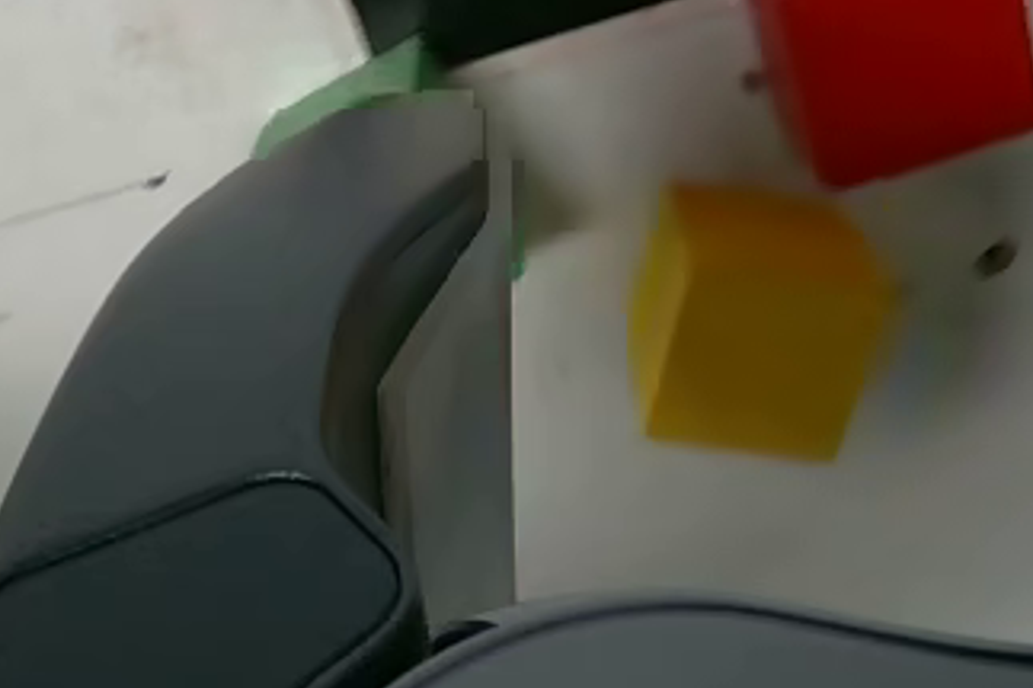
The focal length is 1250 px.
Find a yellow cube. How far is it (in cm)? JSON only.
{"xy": [759, 321], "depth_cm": 23.3}
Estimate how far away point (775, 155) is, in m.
0.260
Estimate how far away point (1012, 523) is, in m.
0.304
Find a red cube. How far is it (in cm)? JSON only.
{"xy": [890, 27], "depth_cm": 20.5}
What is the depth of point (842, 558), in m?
0.311
